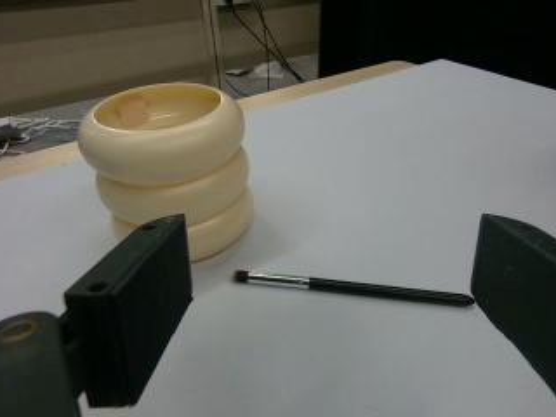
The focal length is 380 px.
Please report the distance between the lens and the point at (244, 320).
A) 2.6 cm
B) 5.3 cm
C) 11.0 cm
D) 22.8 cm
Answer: D) 22.8 cm
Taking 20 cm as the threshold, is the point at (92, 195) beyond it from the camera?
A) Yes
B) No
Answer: A) Yes
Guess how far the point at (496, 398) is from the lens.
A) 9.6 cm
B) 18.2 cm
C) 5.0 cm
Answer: B) 18.2 cm
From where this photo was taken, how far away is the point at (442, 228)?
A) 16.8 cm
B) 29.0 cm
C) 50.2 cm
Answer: B) 29.0 cm
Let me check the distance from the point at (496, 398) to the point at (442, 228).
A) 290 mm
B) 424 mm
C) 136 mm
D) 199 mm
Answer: C) 136 mm
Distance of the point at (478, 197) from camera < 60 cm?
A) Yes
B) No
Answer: A) Yes
